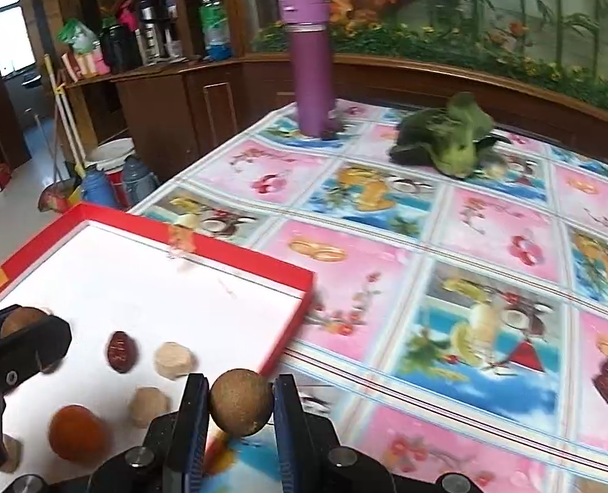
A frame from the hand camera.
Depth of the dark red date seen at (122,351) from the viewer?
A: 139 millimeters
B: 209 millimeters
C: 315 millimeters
B
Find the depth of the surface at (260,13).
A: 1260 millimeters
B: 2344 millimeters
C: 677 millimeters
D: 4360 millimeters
A
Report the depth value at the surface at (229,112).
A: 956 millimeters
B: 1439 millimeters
B
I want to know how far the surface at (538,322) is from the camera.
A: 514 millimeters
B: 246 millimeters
B
